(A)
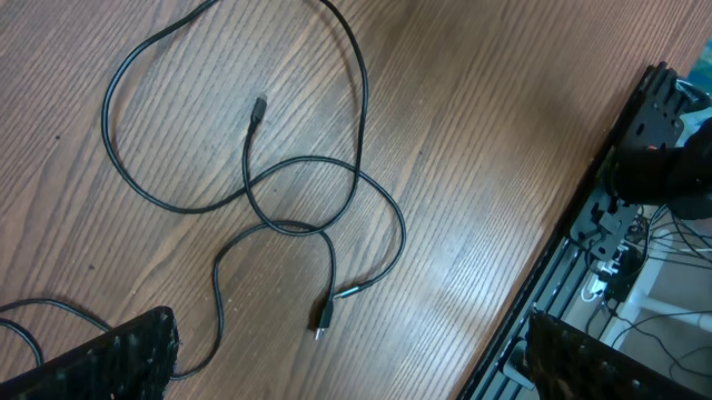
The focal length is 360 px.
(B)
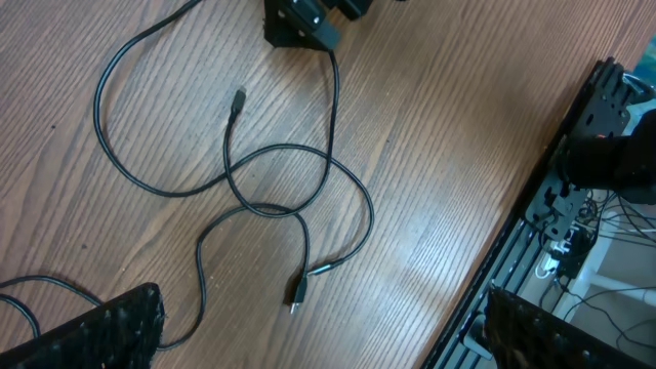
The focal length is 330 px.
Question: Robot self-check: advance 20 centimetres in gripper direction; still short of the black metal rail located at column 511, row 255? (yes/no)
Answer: yes

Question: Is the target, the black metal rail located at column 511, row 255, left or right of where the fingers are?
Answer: right

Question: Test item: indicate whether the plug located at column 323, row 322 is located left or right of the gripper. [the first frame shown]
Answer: left

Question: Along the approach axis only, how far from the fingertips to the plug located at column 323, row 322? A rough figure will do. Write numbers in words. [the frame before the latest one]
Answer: twenty-one centimetres

